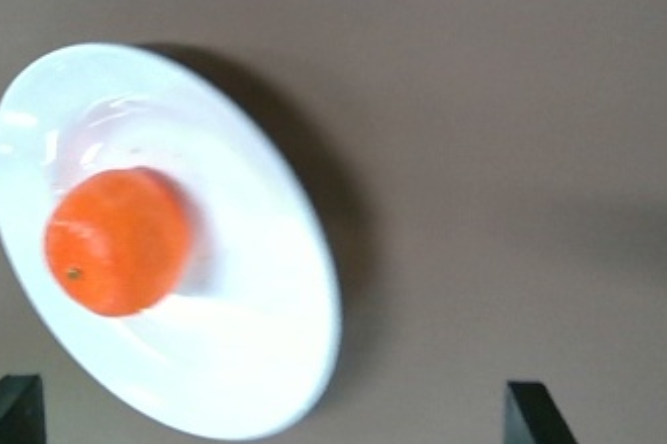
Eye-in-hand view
Q: How much more must the gripper move forward for its fingers to be level with the orange at x=118, y=237?
A: 204mm
Q: Quick one: is the white plate at x=231, y=358 leftward of the tool tip? Write 1 for yes and 0 for no.
A: 1
Q: Give the along-axis distance from the fingertip plane to the white plate at x=231, y=358.
A: 236mm
Q: Should the jaws be shifted right to match up with the orange at x=118, y=237? Write 1 for yes and 0 for no.
A: 0
